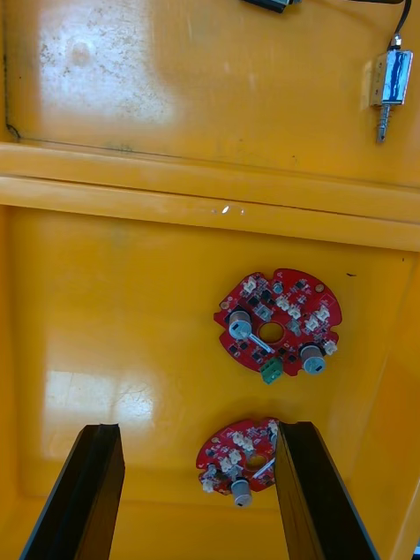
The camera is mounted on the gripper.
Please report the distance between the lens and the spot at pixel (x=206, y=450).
29.2 centimeters
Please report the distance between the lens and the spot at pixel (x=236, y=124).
22.9 centimeters
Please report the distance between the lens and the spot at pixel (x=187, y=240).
24.9 centimeters
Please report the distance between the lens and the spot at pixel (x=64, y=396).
28.7 centimeters
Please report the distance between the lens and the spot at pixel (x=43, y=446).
30.3 centimeters
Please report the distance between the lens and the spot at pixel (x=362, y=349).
28.5 centimeters
